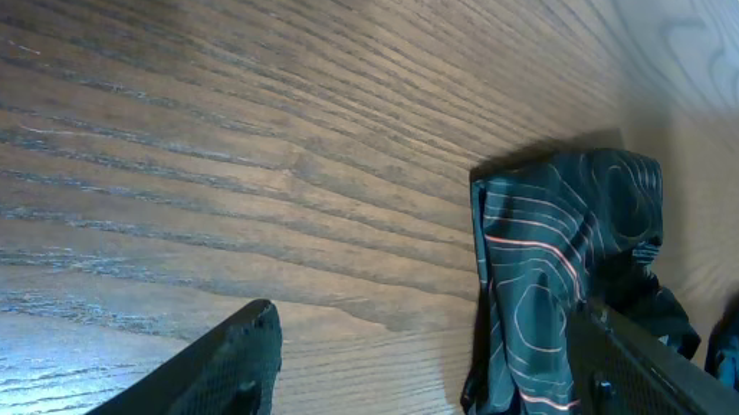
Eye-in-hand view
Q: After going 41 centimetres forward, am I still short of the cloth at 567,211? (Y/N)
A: N.
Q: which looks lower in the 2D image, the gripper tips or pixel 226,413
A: Pixel 226,413.
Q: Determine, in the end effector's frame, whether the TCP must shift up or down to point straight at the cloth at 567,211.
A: Down.
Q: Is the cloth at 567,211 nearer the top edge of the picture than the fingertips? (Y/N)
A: Y.
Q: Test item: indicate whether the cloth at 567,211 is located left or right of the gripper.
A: Right.
